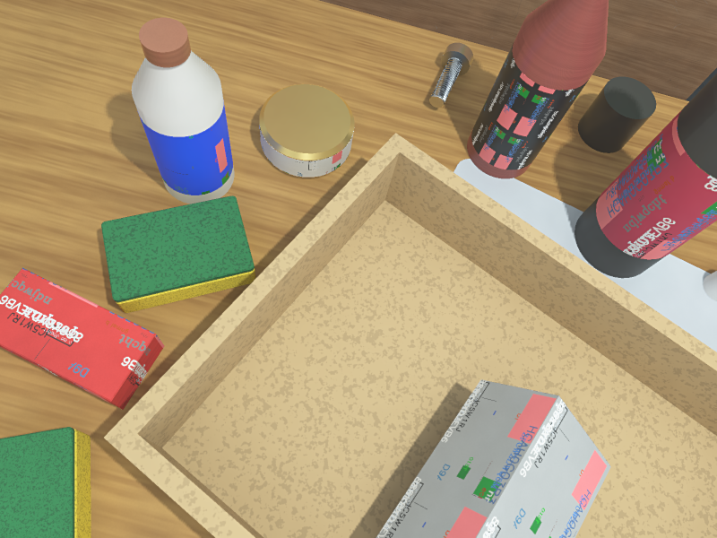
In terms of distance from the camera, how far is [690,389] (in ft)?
1.39

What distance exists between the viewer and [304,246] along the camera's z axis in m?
0.39

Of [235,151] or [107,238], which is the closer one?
[107,238]

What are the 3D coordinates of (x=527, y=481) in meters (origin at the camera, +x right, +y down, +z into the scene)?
(0.100, 0.126, 0.327)

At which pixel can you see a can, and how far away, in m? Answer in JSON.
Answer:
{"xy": [306, 130], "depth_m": 0.486}

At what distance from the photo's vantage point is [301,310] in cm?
44.9

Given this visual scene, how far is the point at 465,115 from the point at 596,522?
380 mm

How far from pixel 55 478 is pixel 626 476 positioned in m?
0.41

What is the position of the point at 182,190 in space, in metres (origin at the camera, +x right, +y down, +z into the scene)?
(-0.148, -0.066, 0.464)

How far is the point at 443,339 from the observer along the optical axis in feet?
1.49

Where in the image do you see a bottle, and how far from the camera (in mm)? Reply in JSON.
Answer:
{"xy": [183, 114], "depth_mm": 382}

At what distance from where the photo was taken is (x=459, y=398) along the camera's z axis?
0.43m

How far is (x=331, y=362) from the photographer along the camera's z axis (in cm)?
43.4

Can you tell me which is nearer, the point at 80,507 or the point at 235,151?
the point at 80,507

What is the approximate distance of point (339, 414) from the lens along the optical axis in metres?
0.42

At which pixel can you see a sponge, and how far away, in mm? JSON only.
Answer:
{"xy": [177, 254], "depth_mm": 429}

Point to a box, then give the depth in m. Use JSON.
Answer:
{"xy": [75, 338], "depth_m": 0.391}

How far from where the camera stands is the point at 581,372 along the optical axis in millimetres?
455

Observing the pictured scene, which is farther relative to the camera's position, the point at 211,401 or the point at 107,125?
the point at 107,125

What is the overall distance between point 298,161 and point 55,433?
0.28m

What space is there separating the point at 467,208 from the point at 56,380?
0.34m
